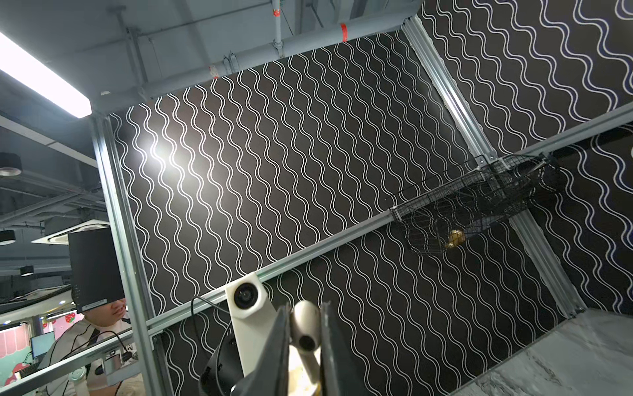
The straight-line distance between the spot at (430, 272) and the cream earbud at (306, 326) is 651mm.
The cream earbud at (306, 326) lies at roughly 79mm from the camera.
The image puts the spot at (215, 272) at a depth of 557mm.
In the comparison between the spot at (308, 265) and the spot at (440, 125), the closer to the camera is the spot at (308, 265).
The estimated distance from the spot at (127, 291) to the spot at (210, 98) is 513mm.
Checking the spot at (127, 291) against the spot at (210, 98), the one with less depth is the spot at (127, 291).
From the spot at (308, 265) to the spot at (440, 125) it is 590mm.
